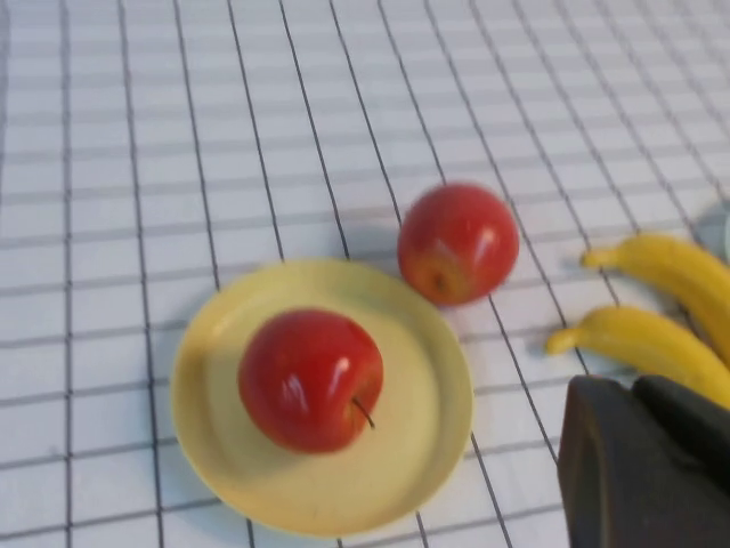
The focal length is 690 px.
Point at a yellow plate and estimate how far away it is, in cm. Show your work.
Pixel: (356, 490)
Edge pixels: (177, 436), (464, 360)
Size in pixels = sqrt((464 - 177)**2 + (436 - 360)**2) = 297 px
True size ~ 18.6 cm
Depth = focal length * true size / size in pixels = 690 * 18.6 / 297 = 43.2 cm
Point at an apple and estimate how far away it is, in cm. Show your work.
Pixel: (310, 370)
Edge pixels: (240, 366), (379, 394)
Size in pixels = sqrt((379 - 240)**2 + (394 - 366)**2) = 142 px
True size ~ 8.0 cm
Depth = focal length * true size / size in pixels = 690 * 8.0 / 142 = 38.9 cm
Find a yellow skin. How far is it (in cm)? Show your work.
Pixel: (632, 336)
Edge pixels: (639, 370), (656, 314)
Size in pixels = sqrt((656 - 639)**2 + (370 - 314)**2) = 59 px
True size ~ 3.9 cm
Depth = focal length * true size / size in pixels = 690 * 3.9 / 59 = 45.6 cm
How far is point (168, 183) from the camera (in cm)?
52.9
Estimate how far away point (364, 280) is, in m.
0.483
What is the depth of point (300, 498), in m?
0.401
